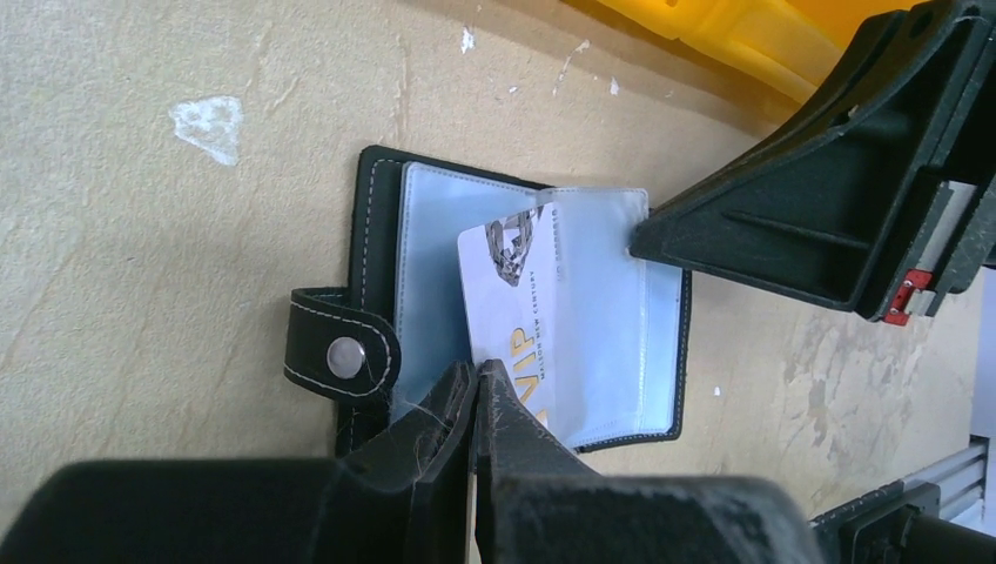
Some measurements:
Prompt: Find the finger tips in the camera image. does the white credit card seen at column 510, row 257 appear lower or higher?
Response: higher

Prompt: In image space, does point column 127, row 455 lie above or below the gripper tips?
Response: below

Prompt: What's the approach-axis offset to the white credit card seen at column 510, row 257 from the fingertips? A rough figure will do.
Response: 3 cm

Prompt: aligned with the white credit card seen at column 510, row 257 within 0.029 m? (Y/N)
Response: Y

